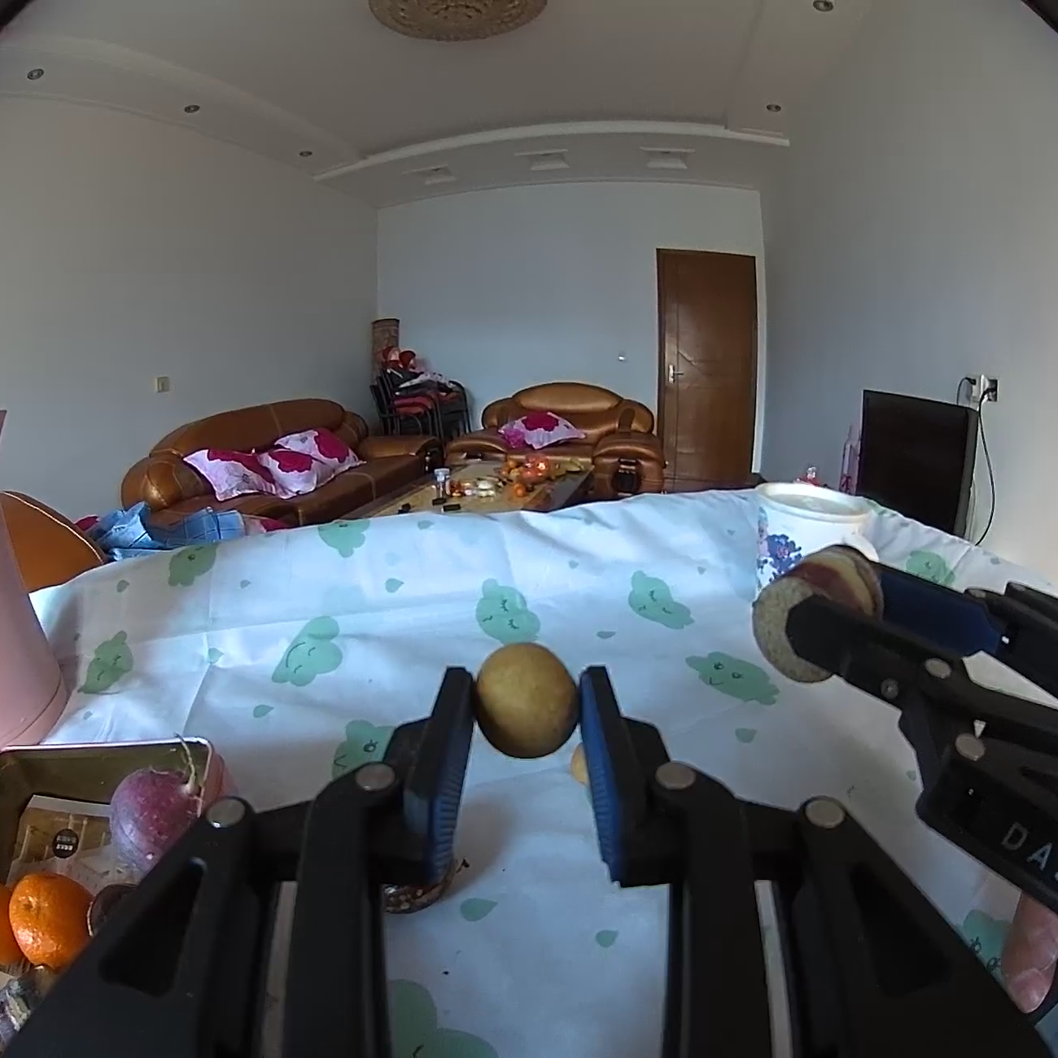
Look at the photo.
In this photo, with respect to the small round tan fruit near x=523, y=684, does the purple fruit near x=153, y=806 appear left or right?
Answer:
left
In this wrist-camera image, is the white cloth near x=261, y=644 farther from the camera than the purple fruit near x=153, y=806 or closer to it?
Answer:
farther
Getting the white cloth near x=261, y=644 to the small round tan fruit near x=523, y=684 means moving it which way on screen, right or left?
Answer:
right
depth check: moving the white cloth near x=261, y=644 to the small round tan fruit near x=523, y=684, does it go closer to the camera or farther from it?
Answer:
closer
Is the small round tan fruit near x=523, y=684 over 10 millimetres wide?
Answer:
yep
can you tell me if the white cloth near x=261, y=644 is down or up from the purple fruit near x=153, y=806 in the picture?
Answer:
up
